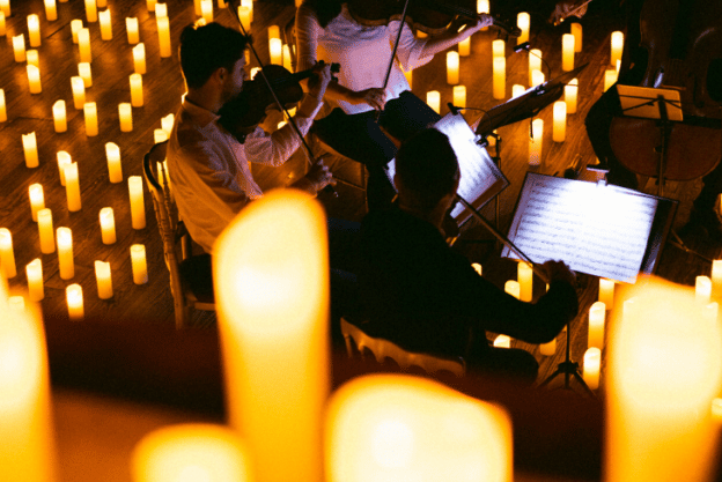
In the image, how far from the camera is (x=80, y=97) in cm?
513

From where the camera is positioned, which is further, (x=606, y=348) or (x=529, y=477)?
(x=606, y=348)

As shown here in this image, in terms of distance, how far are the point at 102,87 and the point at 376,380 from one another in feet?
14.7

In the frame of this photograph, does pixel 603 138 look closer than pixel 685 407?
No

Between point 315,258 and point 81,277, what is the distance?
3.24 meters

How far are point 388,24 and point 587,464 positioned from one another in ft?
10.7

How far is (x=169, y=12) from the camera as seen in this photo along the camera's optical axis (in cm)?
594

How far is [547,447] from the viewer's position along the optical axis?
3.92 feet

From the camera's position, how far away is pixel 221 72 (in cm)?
327

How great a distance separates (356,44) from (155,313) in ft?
3.94

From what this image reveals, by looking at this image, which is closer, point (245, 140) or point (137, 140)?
point (245, 140)

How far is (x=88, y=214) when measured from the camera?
4.49m

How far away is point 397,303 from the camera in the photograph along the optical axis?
2.83m

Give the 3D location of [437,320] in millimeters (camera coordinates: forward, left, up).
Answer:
(2839, -188, -195)

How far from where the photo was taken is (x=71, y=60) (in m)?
5.56

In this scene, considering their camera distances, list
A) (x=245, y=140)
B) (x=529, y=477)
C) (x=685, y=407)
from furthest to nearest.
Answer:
(x=245, y=140) → (x=529, y=477) → (x=685, y=407)

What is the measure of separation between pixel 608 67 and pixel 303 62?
1818mm

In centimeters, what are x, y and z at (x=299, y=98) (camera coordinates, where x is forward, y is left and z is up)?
(379, 20, 47)

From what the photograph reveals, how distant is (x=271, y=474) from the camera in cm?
115

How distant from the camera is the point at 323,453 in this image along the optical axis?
1.16 m

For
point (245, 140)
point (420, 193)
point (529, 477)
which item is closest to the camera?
point (529, 477)

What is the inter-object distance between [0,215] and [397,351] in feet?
7.41

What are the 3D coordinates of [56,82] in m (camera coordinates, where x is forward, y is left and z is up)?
(5.37, 1.42, 0.74)
